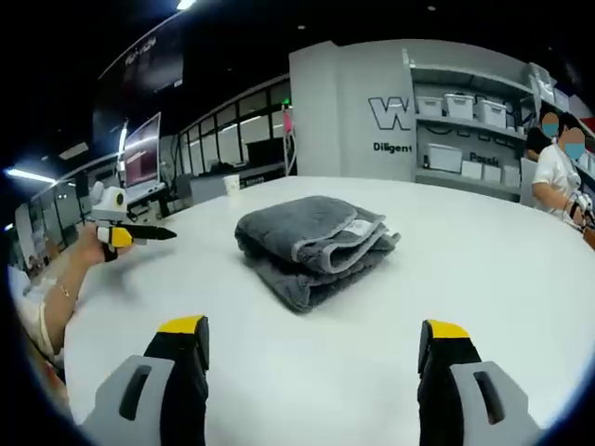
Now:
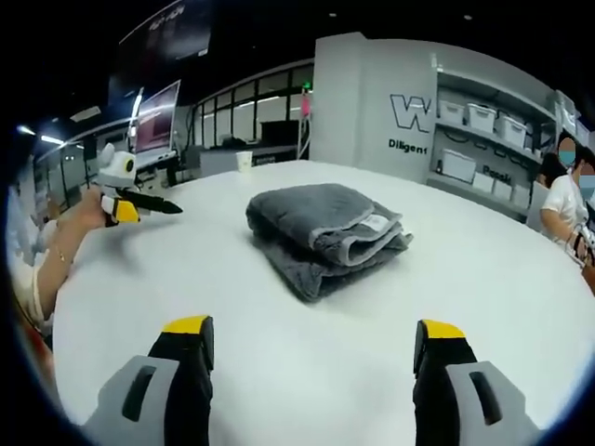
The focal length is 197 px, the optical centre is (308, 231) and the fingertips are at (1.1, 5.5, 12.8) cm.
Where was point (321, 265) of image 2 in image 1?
[307, 276]
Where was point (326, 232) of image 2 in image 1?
[308, 244]
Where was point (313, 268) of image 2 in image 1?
[300, 279]
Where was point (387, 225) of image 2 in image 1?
[370, 228]
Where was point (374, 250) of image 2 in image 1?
[359, 254]
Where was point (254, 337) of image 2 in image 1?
[251, 350]
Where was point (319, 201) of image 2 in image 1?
[300, 214]
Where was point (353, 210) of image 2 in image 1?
[335, 218]
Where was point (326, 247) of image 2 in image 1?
[308, 258]
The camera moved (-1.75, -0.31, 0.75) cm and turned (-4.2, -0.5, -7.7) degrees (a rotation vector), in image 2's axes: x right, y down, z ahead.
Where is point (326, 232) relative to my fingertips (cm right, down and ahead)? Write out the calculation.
In image 1: (308, 244)
Lens distortion: small
Corrected for the turn = (308, 244) rotated by (4.2, 0.5, 7.7) degrees = (309, 230)
Shift in x = 309 - 326 = -17 px
Pixels from centre = 309 - 308 = 1 px
Depth = (focal length * move right - pixels from centre * move ahead) / shift = (197 * (-1.75) - 1 * 0.75) / (-17) = (-344.75 - 0.75) / (-17) = -345.5 / (-17) = 20.3 cm
Right of the camera = (x - centre x) * depth / focal length = (326 - 308) * 20.3 / 197 = 1.9 cm
Down from the camera = (y - centre y) * depth / focal length = (232 - 231) * 20.3 / 197 = 0.1 cm
From the fingertips = (right, down, depth) - fingertips = (1.9, 0.1, 20.3) - (1.1, 5.5, 12.8) = (0.8, -5.4, 7.5) cm
Between the fingers? no
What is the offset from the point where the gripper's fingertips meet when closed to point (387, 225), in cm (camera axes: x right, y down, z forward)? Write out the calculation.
In image 1: (370, 228)
Lens distortion: too large to triangulate
Depth by eye ~ 23.3 cm
Right of the camera ~ 9.9 cm
Down from the camera ~ -0.8 cm
From the fingertips = (right, down, depth) - fingertips = (9.9, -0.8, 23.3) - (1.1, 5.5, 12.8) = (8.8, -6.3, 10.5) cm
Between the fingers? no
